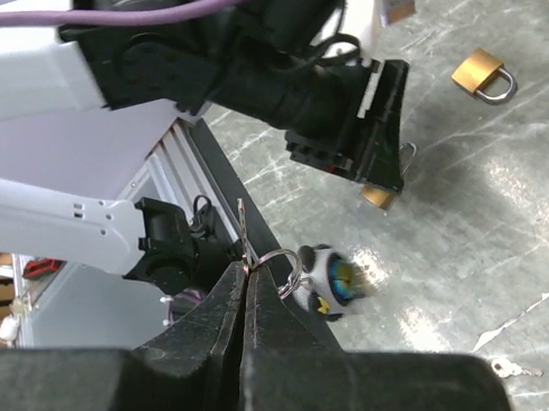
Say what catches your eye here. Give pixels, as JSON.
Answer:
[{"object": "key ring", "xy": [281, 266]}]

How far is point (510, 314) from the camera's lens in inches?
13.84

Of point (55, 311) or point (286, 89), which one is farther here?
point (55, 311)

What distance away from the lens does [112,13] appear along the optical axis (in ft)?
0.788

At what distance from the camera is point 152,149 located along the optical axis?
757mm

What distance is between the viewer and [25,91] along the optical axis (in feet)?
0.847

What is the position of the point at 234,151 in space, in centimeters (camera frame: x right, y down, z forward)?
(-5.8, -7.7, 62.9)

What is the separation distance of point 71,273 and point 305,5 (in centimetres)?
73.0

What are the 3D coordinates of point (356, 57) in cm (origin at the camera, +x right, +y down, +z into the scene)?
(6.3, -11.4, 34.3)

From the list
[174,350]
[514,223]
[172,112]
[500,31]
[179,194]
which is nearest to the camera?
[174,350]

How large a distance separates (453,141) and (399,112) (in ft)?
0.317

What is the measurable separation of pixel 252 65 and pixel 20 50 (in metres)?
0.137

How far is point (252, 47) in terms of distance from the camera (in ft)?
0.966

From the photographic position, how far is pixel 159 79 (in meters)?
0.269

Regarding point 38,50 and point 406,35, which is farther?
point 406,35

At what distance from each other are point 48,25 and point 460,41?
387 mm

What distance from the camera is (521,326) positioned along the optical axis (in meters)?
0.344

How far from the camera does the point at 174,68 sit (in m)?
0.267
